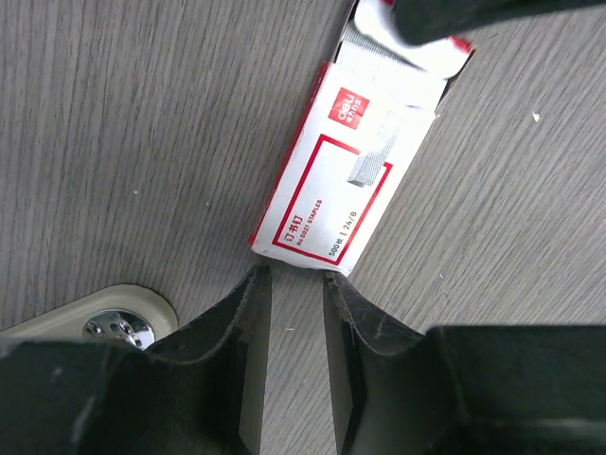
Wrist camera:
Taking its longest dimension, the red-and-white printed box at (358, 137) measures about 66 millimeters.
The true width of the red-and-white printed box at (358, 137) is 38 millimeters.
Looking through the camera, the red-and-white printed box at (358, 137) is about 118 millimeters away.
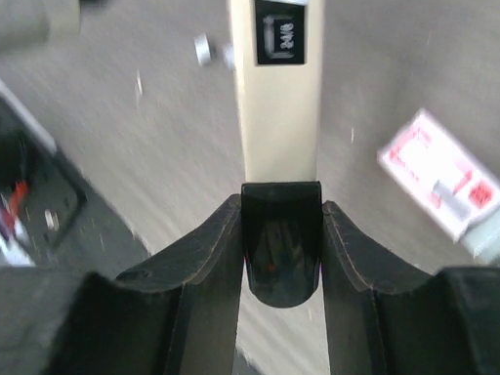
Taking its longest dimension, the red-and-white box at (426, 159) measures about 68 millimeters.
The true width of the red-and-white box at (426, 159) is 40 millimeters.
Looking through the camera, the red-and-white box at (426, 159) is about 226 millimeters away.
